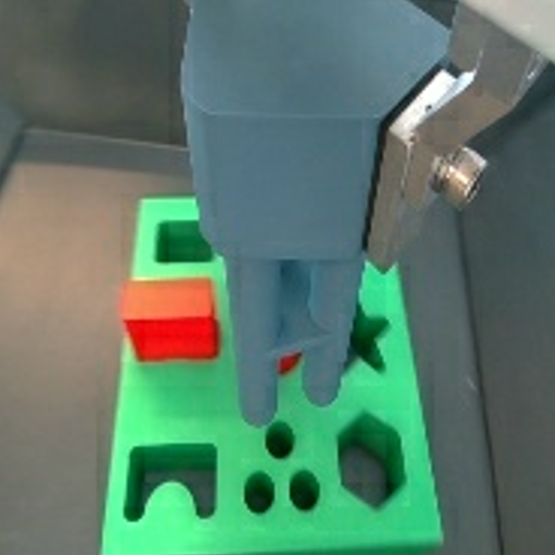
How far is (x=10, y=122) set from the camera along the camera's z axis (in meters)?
0.518

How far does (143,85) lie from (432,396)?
37.3 cm

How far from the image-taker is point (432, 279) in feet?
1.552

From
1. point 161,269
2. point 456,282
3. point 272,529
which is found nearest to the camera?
point 272,529

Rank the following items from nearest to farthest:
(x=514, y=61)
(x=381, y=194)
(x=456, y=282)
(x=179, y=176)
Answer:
1. (x=514, y=61)
2. (x=381, y=194)
3. (x=456, y=282)
4. (x=179, y=176)

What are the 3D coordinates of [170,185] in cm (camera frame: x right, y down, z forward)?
(-11.6, -7.5, 50.8)

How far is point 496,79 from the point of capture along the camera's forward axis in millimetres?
90

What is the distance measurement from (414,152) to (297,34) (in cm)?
3.7

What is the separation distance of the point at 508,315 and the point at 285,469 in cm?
23.3

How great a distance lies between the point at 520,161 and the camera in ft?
1.531

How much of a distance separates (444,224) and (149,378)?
0.326 metres

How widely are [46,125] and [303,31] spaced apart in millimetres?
500

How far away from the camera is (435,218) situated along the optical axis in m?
0.505

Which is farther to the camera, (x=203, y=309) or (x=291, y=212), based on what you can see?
(x=203, y=309)

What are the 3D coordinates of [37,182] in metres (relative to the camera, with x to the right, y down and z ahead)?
(-0.257, -0.077, 0.501)

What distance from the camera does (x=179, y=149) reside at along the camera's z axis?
52.9 cm

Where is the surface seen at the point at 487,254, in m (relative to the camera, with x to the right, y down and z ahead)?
(0.207, -0.017, 0.461)

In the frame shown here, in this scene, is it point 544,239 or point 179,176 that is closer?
point 544,239

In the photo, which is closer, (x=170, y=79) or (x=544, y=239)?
(x=544, y=239)

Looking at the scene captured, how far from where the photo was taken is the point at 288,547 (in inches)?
12.63

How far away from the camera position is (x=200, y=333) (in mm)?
346

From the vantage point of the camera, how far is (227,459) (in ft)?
1.123

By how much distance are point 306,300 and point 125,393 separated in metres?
0.215
